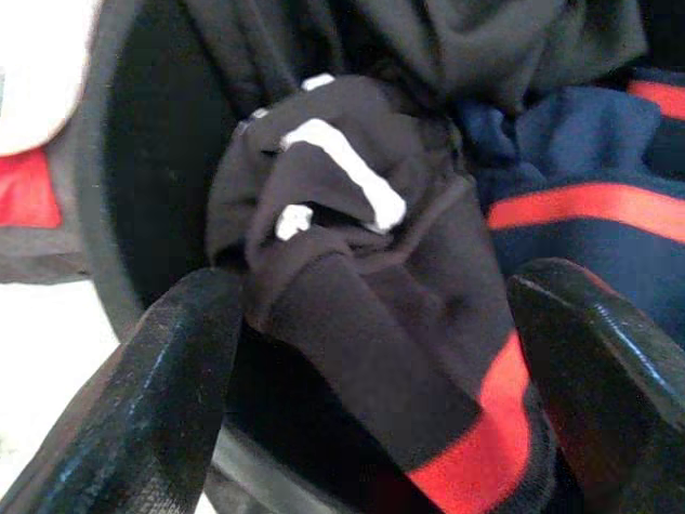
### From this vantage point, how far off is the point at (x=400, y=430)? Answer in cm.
11.0 cm

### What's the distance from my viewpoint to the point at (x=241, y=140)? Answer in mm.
190 mm

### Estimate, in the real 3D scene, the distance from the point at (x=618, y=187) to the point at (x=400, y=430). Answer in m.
0.114 m

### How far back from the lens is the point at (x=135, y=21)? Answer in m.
0.167 m

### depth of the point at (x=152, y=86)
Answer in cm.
17.5 cm

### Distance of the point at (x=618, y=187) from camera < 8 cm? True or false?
False

